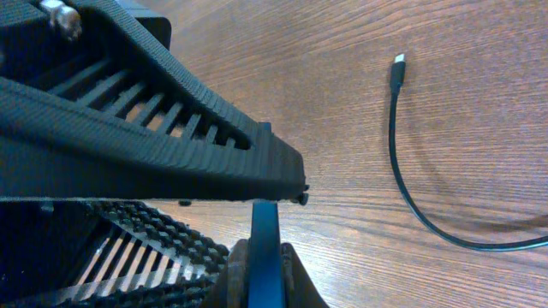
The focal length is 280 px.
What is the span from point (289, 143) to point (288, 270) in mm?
218

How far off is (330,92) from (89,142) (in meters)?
0.24

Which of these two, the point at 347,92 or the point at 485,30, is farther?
the point at 347,92

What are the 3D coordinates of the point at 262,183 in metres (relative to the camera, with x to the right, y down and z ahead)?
(-0.002, 0.007, 0.060)

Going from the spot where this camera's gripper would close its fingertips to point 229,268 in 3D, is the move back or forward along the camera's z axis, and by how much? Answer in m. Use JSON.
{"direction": "back", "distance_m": 0.023}

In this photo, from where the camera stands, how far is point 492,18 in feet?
0.60

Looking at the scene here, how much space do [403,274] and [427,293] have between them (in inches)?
0.74

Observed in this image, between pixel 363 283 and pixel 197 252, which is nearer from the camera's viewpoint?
pixel 197 252

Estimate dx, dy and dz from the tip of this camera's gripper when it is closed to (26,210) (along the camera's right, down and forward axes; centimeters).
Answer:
(-8.5, -1.5, 0.2)

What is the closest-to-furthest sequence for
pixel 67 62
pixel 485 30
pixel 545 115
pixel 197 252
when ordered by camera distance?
1. pixel 67 62
2. pixel 197 252
3. pixel 545 115
4. pixel 485 30

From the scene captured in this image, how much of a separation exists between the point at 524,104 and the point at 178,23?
0.44 metres

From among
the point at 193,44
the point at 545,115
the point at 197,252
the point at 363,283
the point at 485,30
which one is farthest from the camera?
the point at 193,44

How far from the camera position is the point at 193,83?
0.07m

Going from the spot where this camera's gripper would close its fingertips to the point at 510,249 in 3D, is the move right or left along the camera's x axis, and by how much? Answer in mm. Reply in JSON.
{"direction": "right", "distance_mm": 140}

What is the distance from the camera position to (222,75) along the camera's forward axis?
36.0cm

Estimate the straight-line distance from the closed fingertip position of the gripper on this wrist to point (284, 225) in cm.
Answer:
19.2

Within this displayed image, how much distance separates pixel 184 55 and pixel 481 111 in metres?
0.38

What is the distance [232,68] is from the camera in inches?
13.69

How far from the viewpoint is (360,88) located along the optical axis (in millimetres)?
239

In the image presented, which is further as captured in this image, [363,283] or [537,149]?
[363,283]

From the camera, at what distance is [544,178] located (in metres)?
0.16

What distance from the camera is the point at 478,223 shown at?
7.13 inches

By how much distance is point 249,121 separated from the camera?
0.07 meters

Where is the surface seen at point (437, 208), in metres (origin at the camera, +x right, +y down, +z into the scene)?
(0.118, 0.039, 0.196)

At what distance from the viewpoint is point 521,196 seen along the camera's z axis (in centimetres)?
16.8

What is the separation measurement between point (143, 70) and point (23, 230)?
0.252ft

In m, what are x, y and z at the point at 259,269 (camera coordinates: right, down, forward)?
(-0.003, 0.030, 0.071)
